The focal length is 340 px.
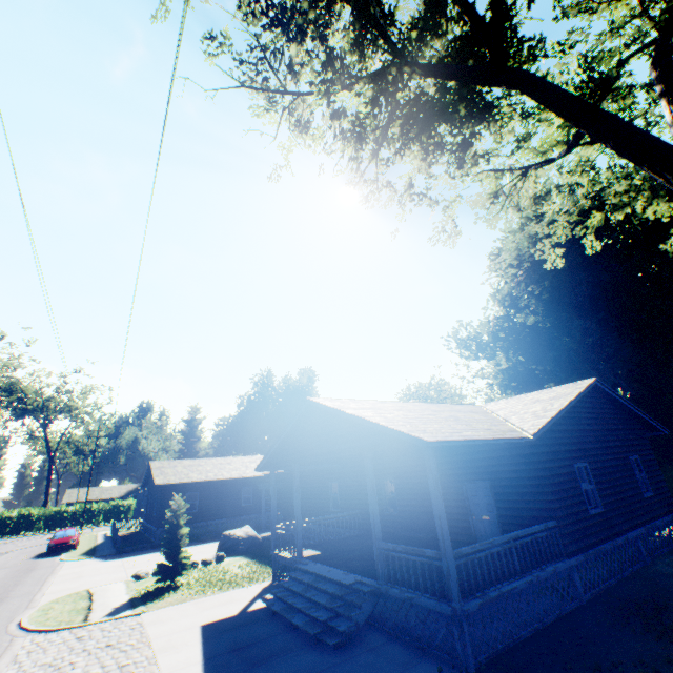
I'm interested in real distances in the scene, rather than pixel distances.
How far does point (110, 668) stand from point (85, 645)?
2.22 meters

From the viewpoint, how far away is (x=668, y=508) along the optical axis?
48.3ft

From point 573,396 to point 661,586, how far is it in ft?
19.2

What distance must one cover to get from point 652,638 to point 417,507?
8057mm

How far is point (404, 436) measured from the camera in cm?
841

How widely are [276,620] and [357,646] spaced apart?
10.5 feet

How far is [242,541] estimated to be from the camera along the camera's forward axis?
2066cm

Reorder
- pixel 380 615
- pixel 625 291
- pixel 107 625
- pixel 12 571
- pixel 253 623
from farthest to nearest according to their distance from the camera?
pixel 625 291
pixel 12 571
pixel 107 625
pixel 253 623
pixel 380 615

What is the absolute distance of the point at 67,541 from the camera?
26.9 metres

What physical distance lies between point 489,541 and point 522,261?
2344 cm

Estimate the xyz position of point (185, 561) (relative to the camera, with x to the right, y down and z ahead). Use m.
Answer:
(-6.85, 10.20, 15.28)

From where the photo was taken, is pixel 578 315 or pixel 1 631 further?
pixel 578 315

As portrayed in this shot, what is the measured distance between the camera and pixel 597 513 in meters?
11.5

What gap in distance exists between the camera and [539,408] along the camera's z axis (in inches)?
498

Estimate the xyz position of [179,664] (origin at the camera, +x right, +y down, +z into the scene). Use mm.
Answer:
(-3851, 8023, 8242)

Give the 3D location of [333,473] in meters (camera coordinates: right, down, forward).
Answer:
(-0.16, 8.32, 20.41)

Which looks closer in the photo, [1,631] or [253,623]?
[253,623]

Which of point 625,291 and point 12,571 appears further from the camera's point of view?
point 625,291

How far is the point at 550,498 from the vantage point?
34.2 feet

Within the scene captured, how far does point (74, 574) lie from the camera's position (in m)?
18.6

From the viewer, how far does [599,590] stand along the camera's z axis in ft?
33.3

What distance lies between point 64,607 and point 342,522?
40.8 ft

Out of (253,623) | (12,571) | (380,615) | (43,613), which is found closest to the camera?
(380,615)
